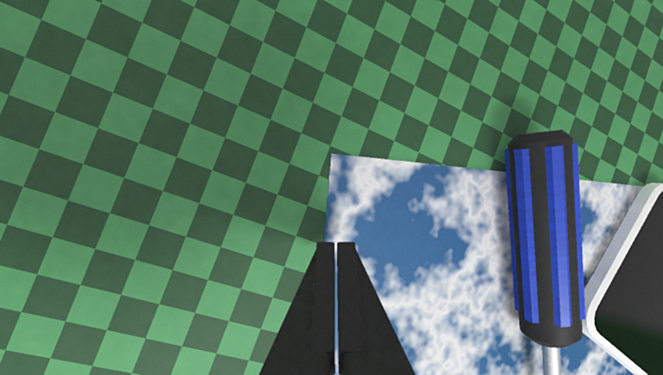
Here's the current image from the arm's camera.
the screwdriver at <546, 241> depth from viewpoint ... 4.9 inches
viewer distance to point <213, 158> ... 4.2 inches
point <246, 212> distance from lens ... 4.4 inches
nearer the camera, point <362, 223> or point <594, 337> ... point <362, 223>
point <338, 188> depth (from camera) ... 4.7 inches
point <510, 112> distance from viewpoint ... 5.5 inches
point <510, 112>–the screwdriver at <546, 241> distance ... 1.9 inches
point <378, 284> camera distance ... 5.0 inches
